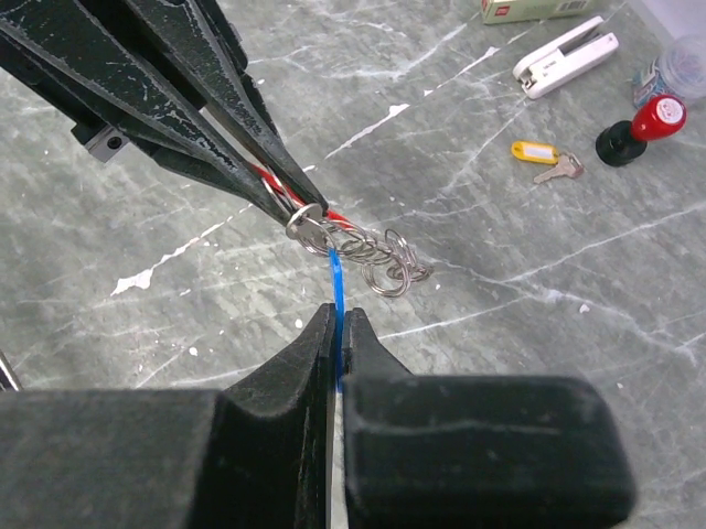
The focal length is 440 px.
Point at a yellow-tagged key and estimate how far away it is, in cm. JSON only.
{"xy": [527, 151], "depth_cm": 42.2}
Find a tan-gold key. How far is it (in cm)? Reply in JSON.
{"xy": [569, 168], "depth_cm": 42.7}
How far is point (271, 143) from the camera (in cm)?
14.3
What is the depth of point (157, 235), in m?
0.39
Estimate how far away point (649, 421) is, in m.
0.39
